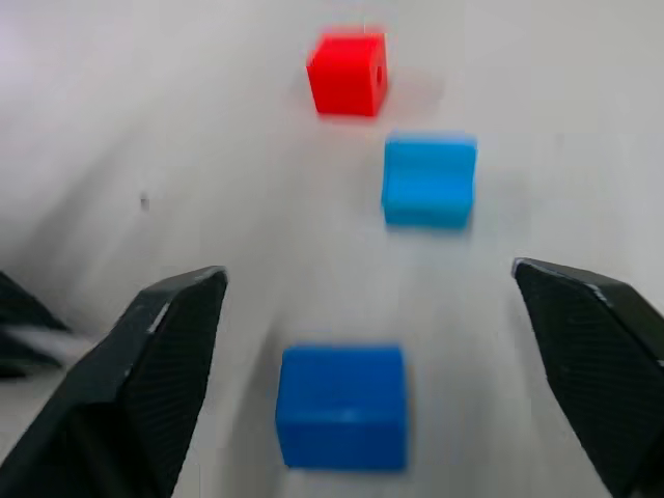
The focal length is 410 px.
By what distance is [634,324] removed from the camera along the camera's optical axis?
0.211 ft

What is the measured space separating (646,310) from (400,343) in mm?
63

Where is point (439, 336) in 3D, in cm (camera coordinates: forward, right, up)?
(11.8, 3.1, -2.6)

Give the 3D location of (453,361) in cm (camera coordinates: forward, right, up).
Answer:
(11.2, 3.4, -3.2)

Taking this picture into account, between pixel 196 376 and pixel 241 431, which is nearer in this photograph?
pixel 196 376

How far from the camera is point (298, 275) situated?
139mm

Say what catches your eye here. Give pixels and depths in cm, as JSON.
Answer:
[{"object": "dark blue block", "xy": [342, 407], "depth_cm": 9.4}]

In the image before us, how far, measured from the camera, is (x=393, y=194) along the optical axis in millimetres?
139

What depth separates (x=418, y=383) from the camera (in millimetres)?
111

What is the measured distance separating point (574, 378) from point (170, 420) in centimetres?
7.3

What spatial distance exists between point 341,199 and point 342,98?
5.8 centimetres

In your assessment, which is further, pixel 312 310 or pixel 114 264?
pixel 114 264

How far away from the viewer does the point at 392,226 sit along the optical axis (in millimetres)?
144

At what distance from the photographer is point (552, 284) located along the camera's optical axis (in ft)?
0.273

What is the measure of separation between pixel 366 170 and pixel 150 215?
9.1cm

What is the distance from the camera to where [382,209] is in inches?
5.89

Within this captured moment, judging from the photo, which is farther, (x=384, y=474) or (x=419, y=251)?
(x=419, y=251)

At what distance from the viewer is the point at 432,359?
0.114m
